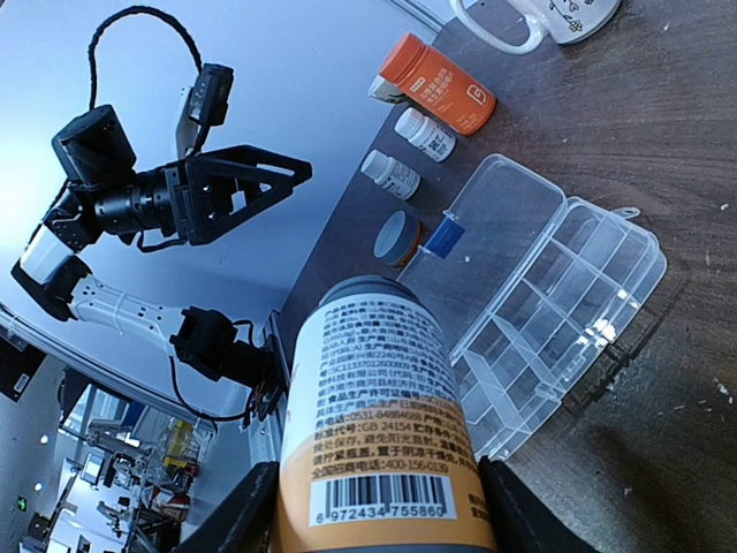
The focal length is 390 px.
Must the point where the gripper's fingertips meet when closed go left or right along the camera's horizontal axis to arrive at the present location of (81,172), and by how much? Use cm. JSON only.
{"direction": "left", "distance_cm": 25.8}

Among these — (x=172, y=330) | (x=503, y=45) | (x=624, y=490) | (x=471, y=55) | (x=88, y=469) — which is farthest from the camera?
(x=88, y=469)

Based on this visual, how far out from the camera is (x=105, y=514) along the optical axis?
245.4 cm

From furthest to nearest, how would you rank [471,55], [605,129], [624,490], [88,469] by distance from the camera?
[88,469] → [471,55] → [605,129] → [624,490]

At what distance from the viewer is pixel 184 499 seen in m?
0.703

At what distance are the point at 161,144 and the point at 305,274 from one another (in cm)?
38.4

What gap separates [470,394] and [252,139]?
66.9cm

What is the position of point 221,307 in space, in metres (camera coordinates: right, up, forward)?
(-0.311, -0.068, 0.757)

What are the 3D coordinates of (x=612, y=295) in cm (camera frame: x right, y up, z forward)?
(9.7, -0.9, 13.9)

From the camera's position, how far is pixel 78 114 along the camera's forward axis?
0.575 m

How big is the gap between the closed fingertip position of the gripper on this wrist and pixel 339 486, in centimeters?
3.0

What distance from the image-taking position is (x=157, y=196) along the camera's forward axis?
29.9 cm

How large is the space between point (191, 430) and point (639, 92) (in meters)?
1.032

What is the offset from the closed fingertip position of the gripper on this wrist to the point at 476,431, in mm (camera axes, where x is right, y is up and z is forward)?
(48, -23, 85)

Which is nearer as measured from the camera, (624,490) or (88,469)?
(624,490)

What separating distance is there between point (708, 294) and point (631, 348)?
0.039 meters

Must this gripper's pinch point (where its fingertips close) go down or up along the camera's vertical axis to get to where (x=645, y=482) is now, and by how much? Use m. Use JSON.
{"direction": "down", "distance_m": 0.019}

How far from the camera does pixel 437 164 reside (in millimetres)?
397

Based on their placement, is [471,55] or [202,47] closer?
[471,55]

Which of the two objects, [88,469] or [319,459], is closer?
[319,459]

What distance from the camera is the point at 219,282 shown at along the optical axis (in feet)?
2.448

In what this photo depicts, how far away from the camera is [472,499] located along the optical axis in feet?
0.229

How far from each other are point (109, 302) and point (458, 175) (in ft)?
1.678

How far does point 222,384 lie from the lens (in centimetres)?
77.0

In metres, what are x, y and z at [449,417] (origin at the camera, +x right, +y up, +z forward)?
(0.018, -0.034, 0.087)

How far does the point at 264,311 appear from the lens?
78.4 centimetres

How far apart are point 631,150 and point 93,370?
925 millimetres
